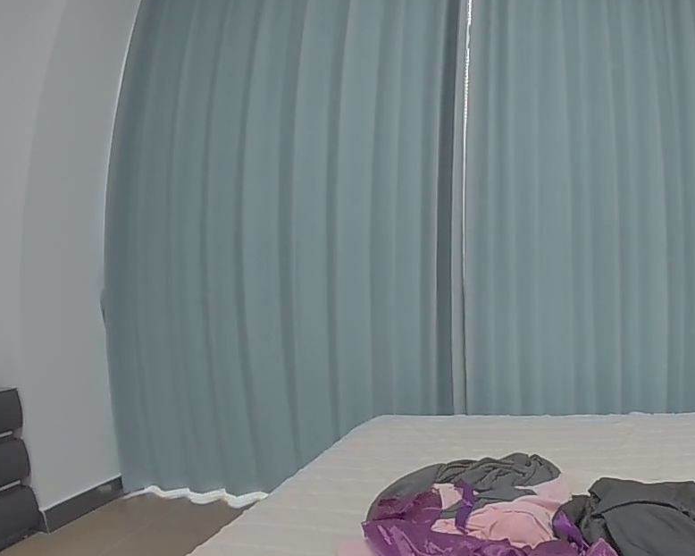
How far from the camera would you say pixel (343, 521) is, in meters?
~0.700 meters
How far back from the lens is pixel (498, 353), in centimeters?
~164.9 centimeters
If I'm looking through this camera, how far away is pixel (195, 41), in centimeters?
~217.4 centimeters
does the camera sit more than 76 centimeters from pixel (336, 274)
yes
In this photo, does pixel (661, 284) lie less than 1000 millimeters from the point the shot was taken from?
no
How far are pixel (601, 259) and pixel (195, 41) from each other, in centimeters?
~203.7 centimeters
